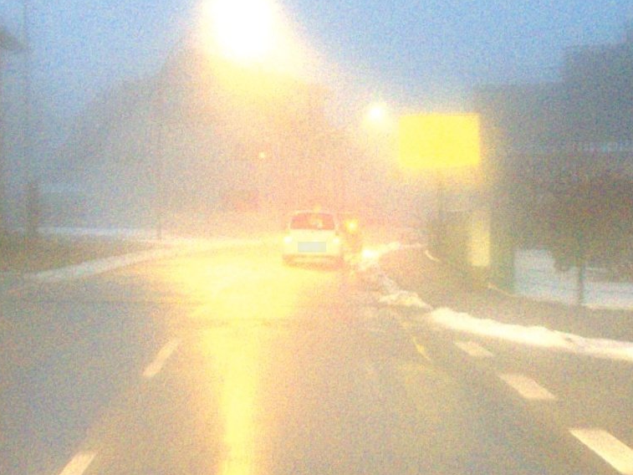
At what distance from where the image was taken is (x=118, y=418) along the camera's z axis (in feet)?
30.0

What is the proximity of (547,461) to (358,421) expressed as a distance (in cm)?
143

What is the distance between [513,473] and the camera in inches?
297

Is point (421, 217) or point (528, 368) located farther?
point (421, 217)

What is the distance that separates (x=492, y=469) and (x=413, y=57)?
39813 mm

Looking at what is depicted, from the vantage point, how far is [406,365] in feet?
154

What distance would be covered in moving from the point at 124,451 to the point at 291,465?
3.59 feet

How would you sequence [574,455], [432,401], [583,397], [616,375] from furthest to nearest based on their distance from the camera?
[432,401] → [616,375] → [583,397] → [574,455]

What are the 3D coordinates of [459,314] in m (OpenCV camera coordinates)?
(1.80, 0.93, 17.10)

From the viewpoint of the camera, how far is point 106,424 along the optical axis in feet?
28.8

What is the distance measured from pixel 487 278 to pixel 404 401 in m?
23.3

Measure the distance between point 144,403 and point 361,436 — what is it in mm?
1962

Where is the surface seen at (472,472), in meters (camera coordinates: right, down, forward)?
(0.85, 1.23, 7.46)

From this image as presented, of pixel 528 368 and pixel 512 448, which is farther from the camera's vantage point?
pixel 528 368

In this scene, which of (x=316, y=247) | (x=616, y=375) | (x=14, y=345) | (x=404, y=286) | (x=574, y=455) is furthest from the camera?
(x=316, y=247)

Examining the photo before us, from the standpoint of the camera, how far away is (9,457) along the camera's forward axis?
799cm

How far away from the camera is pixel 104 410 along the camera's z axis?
9.58 m

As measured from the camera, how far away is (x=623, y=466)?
7807mm

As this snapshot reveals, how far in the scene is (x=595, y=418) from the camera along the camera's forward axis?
30.8ft

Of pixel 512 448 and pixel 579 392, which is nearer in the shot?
pixel 512 448

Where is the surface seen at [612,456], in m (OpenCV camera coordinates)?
(1.79, 1.26, 8.23)

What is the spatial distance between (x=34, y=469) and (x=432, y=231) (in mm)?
39894

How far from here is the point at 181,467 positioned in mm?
7739
